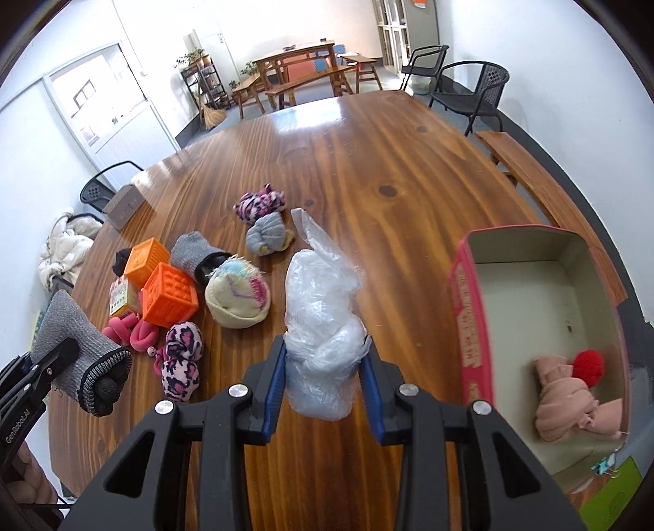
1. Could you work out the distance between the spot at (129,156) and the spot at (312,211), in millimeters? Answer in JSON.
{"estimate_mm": 2577}
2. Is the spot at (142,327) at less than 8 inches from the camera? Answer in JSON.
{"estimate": false}
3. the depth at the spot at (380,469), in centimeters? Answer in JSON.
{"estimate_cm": 15.9}
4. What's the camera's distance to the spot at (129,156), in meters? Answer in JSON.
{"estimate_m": 1.701}
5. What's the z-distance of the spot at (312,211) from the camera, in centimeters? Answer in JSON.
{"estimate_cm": 33.0}
